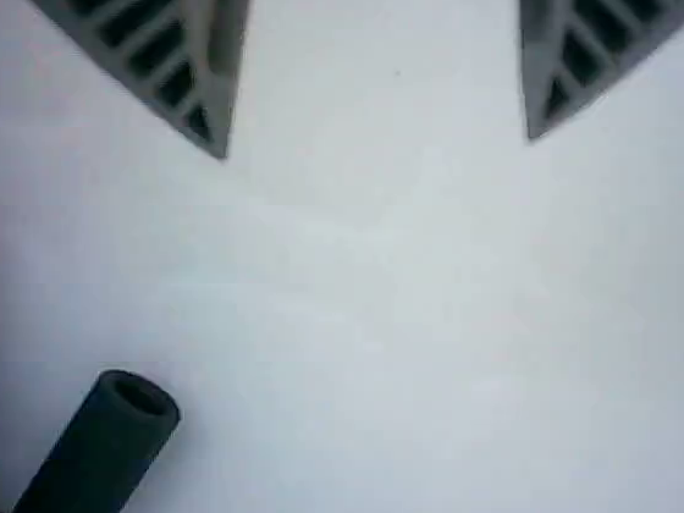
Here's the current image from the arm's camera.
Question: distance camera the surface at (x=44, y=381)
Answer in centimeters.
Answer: 21.1 cm.

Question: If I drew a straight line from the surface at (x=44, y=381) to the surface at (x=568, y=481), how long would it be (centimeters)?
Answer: 21.0 cm.

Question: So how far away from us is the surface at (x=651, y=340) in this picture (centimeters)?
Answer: 24.0 cm.

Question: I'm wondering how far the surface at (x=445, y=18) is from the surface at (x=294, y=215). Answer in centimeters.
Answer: 10.8 cm.

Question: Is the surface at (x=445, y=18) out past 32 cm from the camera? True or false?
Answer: False.

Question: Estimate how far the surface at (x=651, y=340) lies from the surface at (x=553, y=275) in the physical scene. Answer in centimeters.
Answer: 4.9 cm.

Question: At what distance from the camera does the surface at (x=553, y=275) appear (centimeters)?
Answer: 23.8 cm.

